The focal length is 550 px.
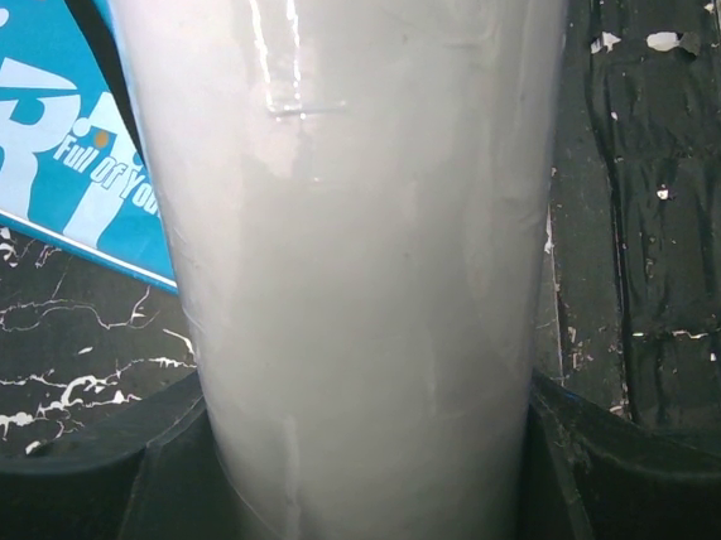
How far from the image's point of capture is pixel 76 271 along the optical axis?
367mm

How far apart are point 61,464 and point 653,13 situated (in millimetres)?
361

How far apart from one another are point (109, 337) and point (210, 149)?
0.323 metres

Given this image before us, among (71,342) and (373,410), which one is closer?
(373,410)

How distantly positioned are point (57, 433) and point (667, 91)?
334 millimetres

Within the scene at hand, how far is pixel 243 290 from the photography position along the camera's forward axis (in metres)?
0.072

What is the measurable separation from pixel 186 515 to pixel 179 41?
71 millimetres

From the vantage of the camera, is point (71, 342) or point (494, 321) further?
point (71, 342)

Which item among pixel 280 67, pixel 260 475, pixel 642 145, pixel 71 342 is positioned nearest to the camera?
pixel 280 67

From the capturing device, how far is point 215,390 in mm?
84

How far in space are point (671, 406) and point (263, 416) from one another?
0.068m

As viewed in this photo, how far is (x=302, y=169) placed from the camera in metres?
0.065

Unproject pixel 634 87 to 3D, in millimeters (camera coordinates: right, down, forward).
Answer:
(157, -104, 307)

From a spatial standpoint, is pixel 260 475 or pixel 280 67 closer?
pixel 280 67

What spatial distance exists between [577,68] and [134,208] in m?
0.283

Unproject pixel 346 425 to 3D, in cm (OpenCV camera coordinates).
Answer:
(-0.2, 2.2, 7.5)

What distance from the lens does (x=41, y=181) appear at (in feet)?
1.214

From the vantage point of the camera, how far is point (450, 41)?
63 millimetres

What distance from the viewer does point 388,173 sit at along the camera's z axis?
0.216 feet

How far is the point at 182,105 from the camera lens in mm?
67

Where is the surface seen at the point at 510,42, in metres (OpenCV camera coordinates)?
(0.018, -0.028, 0.067)

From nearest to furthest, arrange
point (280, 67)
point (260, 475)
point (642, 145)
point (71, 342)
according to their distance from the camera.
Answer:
point (280, 67), point (260, 475), point (642, 145), point (71, 342)

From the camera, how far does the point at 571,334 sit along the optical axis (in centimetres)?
29.4
